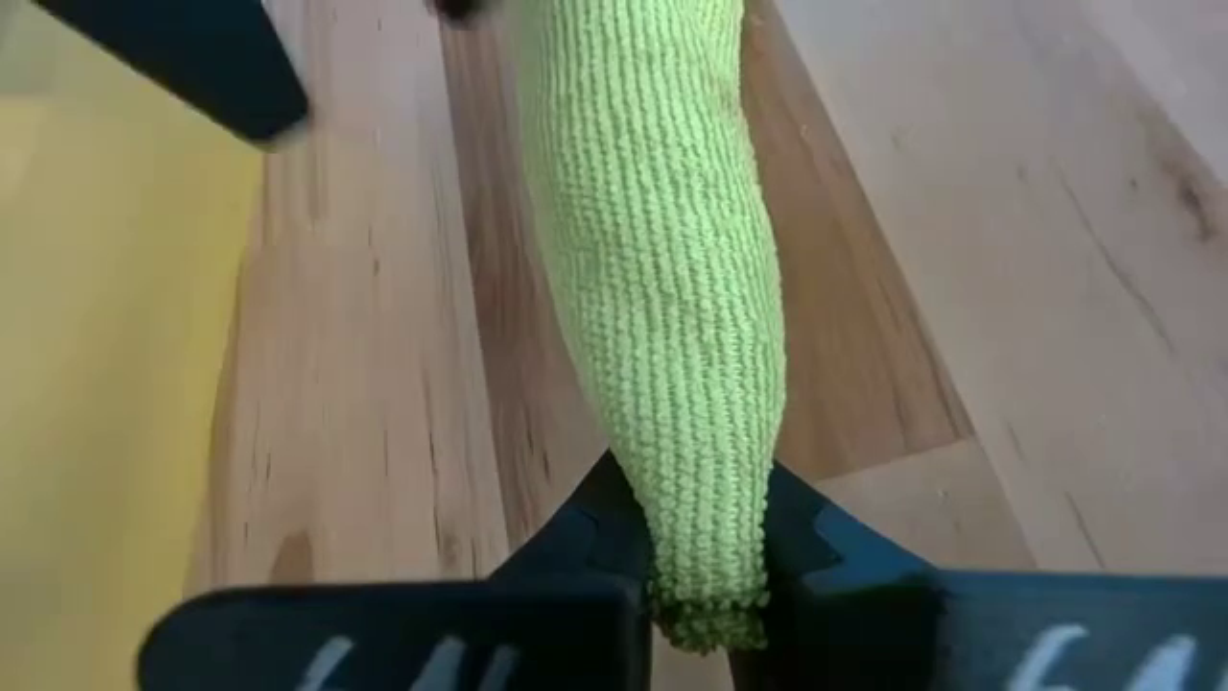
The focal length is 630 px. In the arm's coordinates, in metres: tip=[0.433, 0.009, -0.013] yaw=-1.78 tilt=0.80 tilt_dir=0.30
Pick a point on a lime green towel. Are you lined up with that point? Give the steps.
Lime green towel: at (662, 288)
Spot straight below the gripper: (683, 453)
Offset right in the image ~ 0.013 m (measured in the arm's xy plane; from this camera angle, the point appears left of the landing spot)
Offset up in the image ~ 0.014 m
Image right, in the arm's axes = (cos(yaw), sin(yaw)) = (cos(-1.78), sin(-1.78)) = (-0.208, -0.978)
Image up, in the arm's axes = (-sin(yaw), cos(yaw)) = (0.978, -0.208)
Move = offset right * image right + offset up * image up = 0.013 * (-0.208, -0.978) + 0.014 * (0.978, -0.208) = (0.011, -0.016) m
New position = tip + move = (0.433, 0.009) + (0.011, -0.016) = (0.444, -0.007) m
Length of the move = sqrt(0.011**2 + (-0.016)**2) = 0.019 m
Lined up (within 0.02 m)? 0.019 < 0.02, so yes
